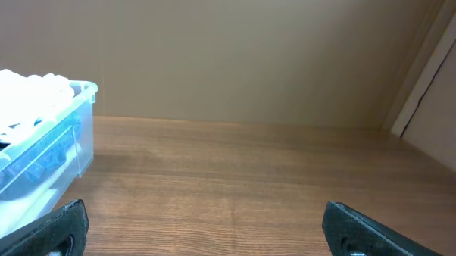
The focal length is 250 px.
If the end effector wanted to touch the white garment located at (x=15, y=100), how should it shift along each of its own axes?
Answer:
26.1 centimeters to the left, 3.6 centimeters down and 23.1 centimeters forward
